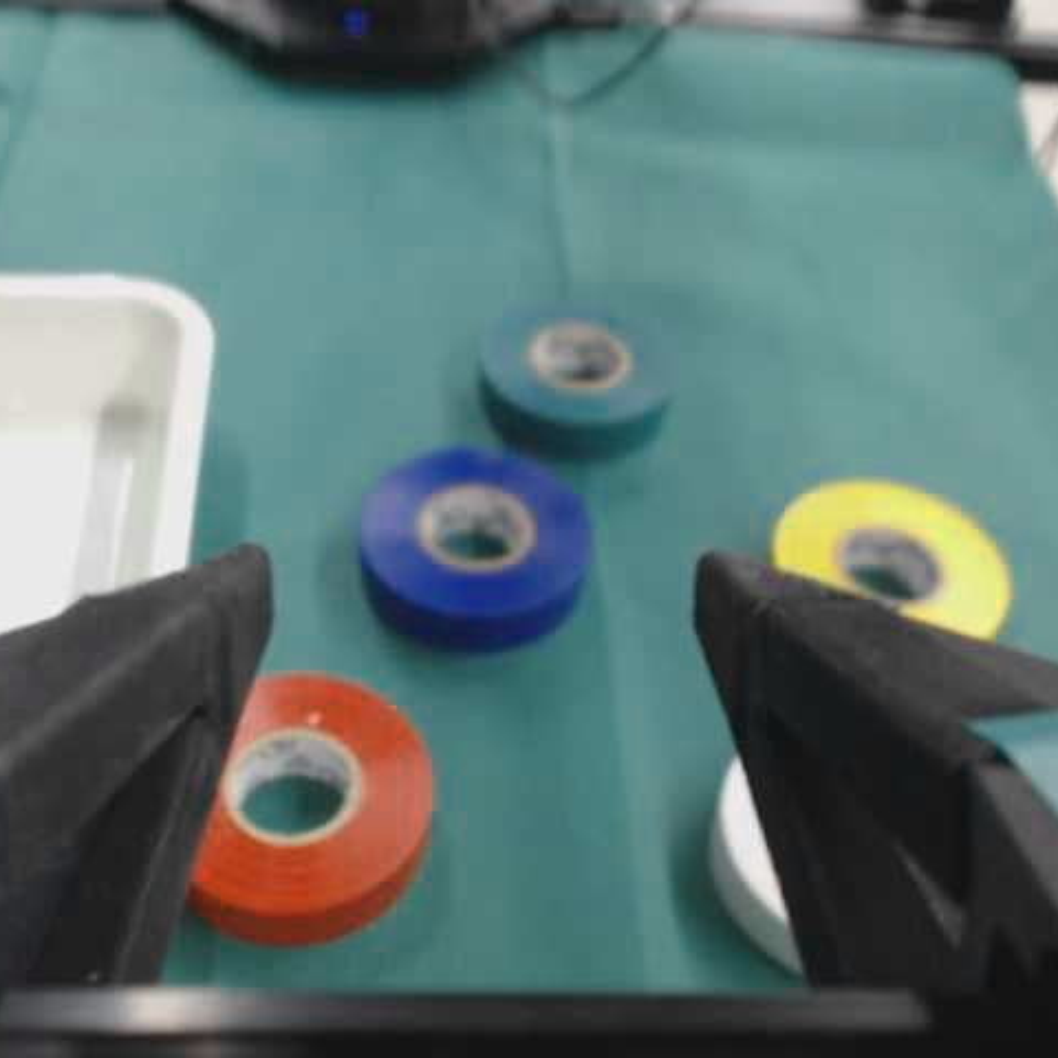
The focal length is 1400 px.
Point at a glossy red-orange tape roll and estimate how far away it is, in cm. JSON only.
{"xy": [270, 887], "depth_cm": 35.4}
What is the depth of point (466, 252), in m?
0.58
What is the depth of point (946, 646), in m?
0.12
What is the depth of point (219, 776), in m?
0.15
